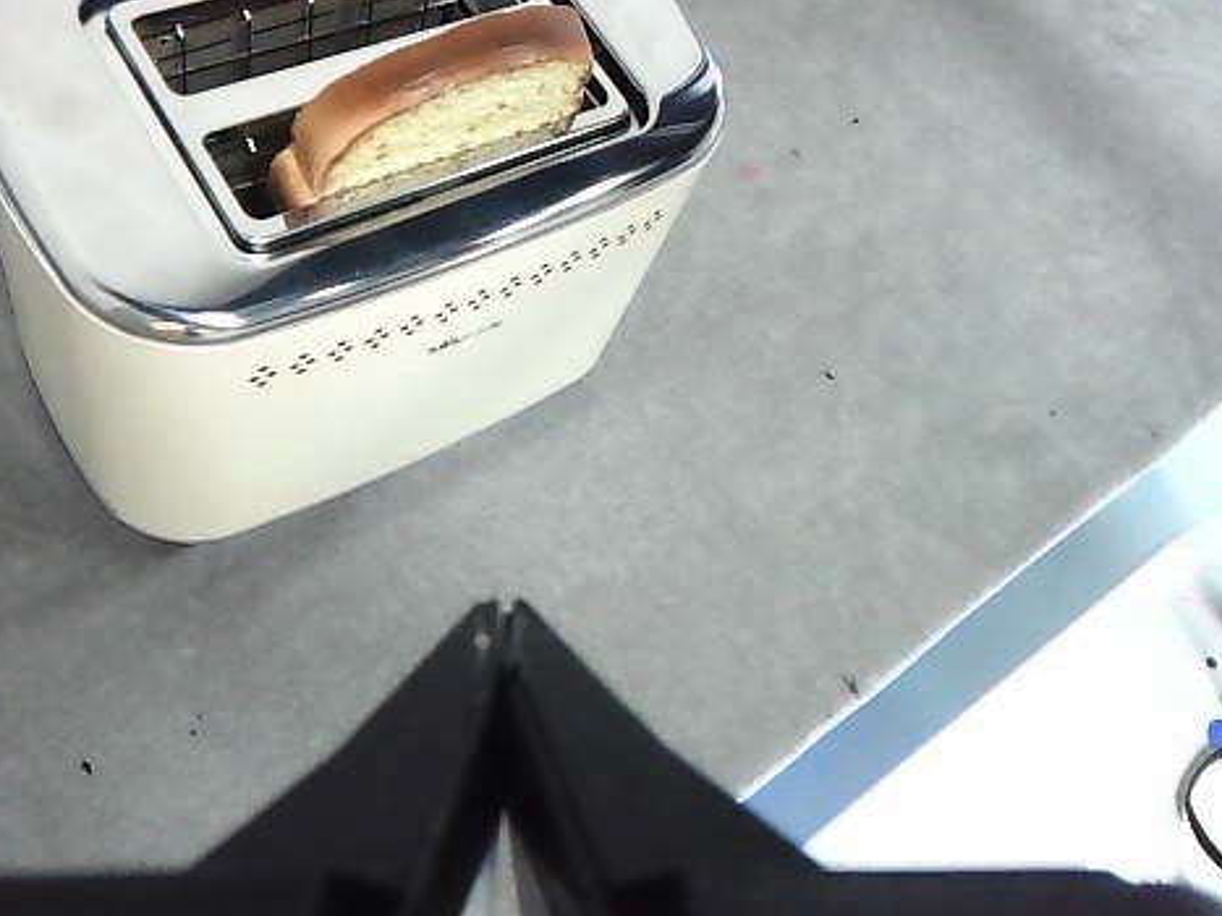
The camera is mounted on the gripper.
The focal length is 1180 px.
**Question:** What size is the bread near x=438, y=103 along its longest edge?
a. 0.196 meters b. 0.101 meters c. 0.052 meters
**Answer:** b.

